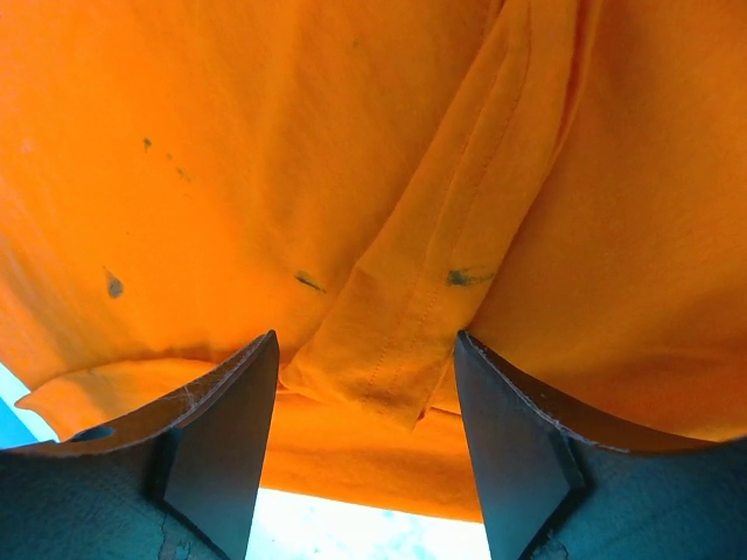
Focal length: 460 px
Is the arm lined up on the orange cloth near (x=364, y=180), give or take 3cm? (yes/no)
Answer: no
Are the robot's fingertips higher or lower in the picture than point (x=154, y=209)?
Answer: lower
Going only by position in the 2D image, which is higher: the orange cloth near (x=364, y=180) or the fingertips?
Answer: the orange cloth near (x=364, y=180)
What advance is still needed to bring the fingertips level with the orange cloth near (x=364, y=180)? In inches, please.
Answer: around 1.3in
